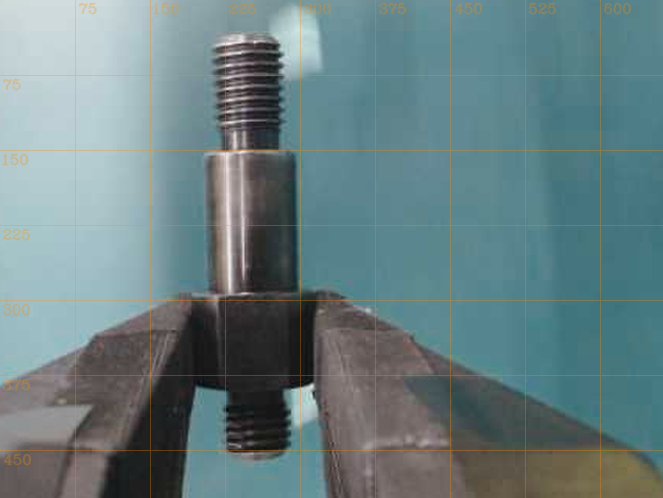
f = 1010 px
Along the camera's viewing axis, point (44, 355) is 23.1 centimeters out.
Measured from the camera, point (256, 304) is 15.5 centimeters away.
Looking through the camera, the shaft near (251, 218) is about 15.9 centimeters away.
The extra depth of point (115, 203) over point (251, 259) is 8.3 centimeters.
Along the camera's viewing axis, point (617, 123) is 25.6 centimeters out.
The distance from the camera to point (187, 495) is 22.6 centimeters.
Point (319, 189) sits 24.6 centimeters from the camera.
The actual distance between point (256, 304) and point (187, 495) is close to 8.8 centimeters.
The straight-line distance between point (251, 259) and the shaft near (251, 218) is 0.6 centimeters.
